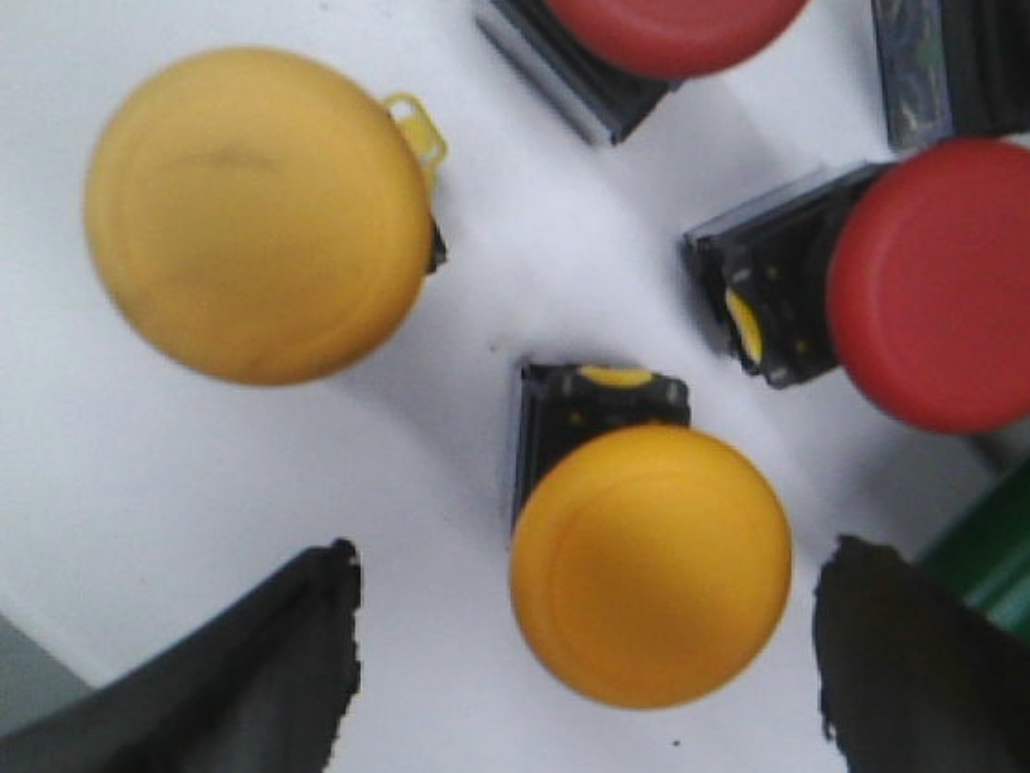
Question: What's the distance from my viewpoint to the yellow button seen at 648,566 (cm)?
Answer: 11.7 cm

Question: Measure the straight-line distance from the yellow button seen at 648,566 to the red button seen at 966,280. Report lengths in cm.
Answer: 5.5 cm

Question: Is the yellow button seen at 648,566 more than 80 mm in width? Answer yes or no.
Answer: no

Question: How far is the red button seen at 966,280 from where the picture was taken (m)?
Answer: 0.118 m

